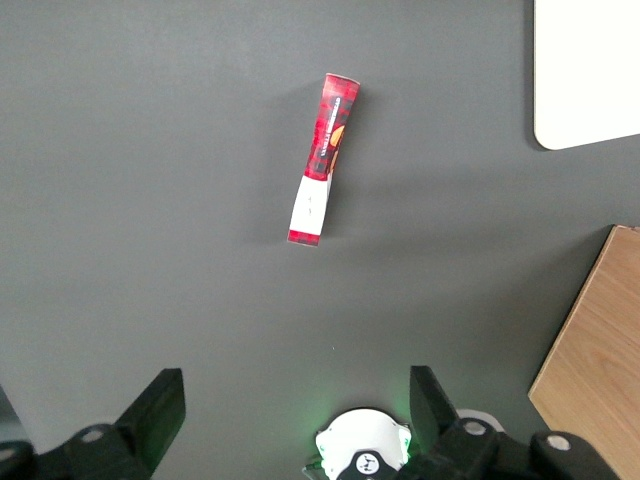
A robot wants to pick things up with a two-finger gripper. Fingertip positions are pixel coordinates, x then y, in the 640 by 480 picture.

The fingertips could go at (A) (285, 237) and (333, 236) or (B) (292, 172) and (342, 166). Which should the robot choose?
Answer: B

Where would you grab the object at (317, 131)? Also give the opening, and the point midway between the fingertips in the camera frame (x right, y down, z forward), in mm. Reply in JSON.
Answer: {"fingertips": [[299, 157], [340, 168]], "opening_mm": 55, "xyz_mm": [-3, -105, 497]}

